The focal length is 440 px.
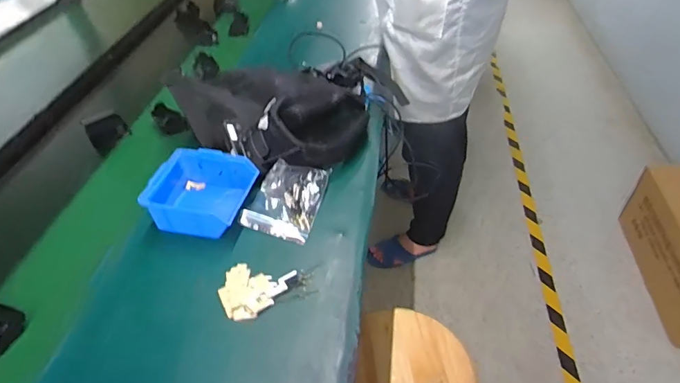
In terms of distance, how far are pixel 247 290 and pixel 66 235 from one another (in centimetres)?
30.0

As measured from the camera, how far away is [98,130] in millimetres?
876

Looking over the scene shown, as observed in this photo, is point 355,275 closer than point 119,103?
Yes

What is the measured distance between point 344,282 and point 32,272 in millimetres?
427

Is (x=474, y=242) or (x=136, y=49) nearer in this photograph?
(x=136, y=49)

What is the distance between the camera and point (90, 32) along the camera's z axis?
1.399 meters

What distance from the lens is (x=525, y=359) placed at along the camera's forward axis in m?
1.218

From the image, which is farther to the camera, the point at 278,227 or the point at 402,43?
the point at 402,43

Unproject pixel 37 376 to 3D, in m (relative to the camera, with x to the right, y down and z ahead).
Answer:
(-0.338, 0.209, 0.519)

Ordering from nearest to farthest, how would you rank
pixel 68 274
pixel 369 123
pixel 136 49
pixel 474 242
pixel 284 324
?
1. pixel 284 324
2. pixel 68 274
3. pixel 369 123
4. pixel 136 49
5. pixel 474 242

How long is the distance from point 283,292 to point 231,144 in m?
0.282

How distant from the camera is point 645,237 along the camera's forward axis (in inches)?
59.46

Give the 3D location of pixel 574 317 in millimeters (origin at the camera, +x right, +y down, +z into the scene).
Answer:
(792, 424, 1396)

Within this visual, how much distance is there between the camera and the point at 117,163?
0.833 meters

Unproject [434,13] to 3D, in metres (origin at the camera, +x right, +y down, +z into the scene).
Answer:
(0.206, -0.384, 0.945)

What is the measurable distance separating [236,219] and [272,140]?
161 mm

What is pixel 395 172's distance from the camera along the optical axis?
130.0cm

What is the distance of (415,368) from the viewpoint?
785 millimetres

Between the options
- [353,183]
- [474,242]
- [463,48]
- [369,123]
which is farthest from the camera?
[474,242]

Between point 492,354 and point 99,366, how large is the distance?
107.9 centimetres

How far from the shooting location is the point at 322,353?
522mm

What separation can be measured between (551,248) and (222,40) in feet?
5.076

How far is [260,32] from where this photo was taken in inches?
48.30
